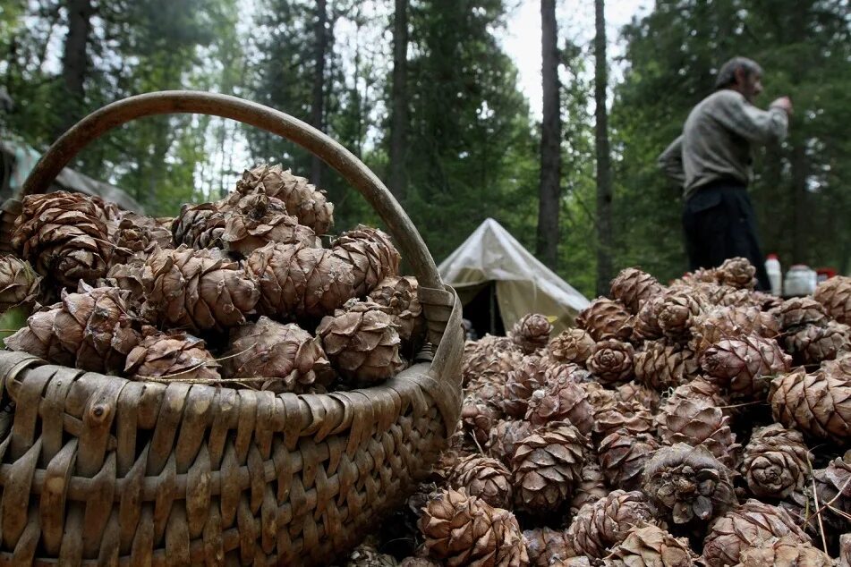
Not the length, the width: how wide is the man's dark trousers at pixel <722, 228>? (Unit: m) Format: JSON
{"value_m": 0.394}
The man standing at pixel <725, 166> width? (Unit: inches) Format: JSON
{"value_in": 19.5}
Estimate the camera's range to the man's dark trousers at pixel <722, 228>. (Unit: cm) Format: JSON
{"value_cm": 406.1}
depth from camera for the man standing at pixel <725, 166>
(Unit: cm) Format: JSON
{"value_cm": 409.9}
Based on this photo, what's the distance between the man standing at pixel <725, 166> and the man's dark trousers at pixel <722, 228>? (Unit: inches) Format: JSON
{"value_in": 13.0}
